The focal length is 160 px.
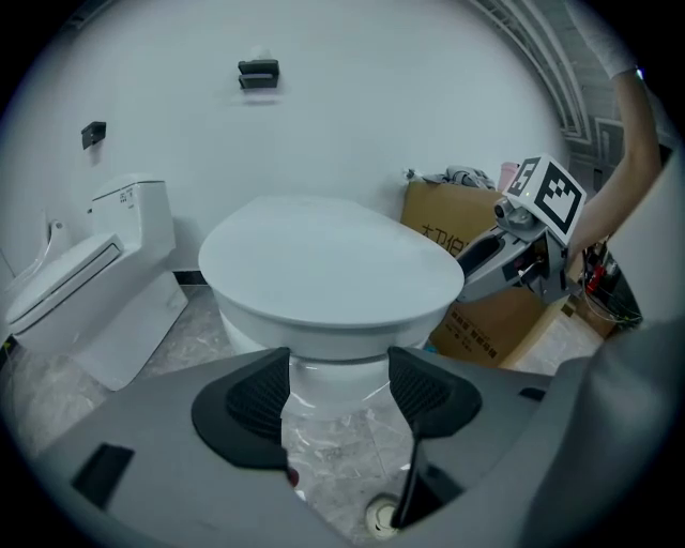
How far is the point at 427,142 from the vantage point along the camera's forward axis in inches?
27.43

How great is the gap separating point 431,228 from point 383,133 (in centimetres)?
53.7

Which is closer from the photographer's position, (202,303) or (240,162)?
(240,162)

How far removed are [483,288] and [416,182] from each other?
0.793 metres

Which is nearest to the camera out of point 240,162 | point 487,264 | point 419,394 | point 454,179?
point 419,394

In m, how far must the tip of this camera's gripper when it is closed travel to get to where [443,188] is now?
0.733

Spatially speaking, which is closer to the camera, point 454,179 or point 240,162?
point 454,179

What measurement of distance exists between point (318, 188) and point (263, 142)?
1.106ft

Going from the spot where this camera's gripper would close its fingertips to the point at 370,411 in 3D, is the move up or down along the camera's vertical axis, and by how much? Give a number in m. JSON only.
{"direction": "down", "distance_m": 0.383}

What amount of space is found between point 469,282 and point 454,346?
1.863 ft

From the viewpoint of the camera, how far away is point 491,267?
0.129 meters

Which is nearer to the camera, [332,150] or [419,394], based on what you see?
[419,394]

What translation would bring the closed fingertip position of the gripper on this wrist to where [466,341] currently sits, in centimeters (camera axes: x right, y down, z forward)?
(45.0, 20.7, 37.1)

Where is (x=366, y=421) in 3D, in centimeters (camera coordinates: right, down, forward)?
(7.4, 45.1, 37.9)

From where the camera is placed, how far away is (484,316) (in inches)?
16.65

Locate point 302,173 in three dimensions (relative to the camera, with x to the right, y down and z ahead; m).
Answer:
(-0.186, -0.461, 0.681)

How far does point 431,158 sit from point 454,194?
42.9 cm

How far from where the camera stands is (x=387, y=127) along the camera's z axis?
2.086 feet

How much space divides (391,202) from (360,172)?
0.243m

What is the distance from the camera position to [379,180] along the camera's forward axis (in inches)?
30.31

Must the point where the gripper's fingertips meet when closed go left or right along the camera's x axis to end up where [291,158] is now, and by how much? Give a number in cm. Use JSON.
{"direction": "left", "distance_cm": 23.9}

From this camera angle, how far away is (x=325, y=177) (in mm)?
712

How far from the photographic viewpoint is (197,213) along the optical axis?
0.634 metres

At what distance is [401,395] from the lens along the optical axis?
0.240 feet

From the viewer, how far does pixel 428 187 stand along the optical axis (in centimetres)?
64.6

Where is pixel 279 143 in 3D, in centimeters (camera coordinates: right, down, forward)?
(-28.0, -57.7, 58.9)

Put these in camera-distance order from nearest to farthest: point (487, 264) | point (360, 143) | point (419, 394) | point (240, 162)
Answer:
point (419, 394) < point (487, 264) < point (240, 162) < point (360, 143)
